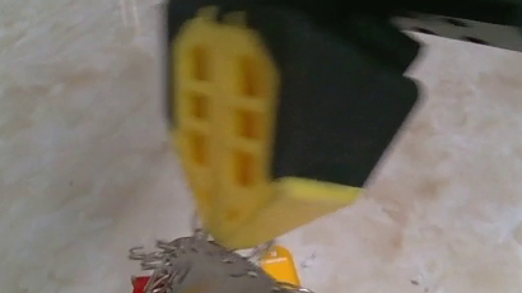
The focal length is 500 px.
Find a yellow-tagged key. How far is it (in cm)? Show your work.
Pixel: (278, 263)
Opposite edges: (266, 254), (297, 275)
Size in pixels = √((297 − 266)² + (275 − 254)²) = 37 px
True size ≈ 2.5 cm
Distance = focal length × true size ÷ size in pixels = 500 × 2.5 ÷ 37 = 33.8 cm
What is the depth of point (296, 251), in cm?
34.3
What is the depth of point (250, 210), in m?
0.13
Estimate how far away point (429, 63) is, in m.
0.50
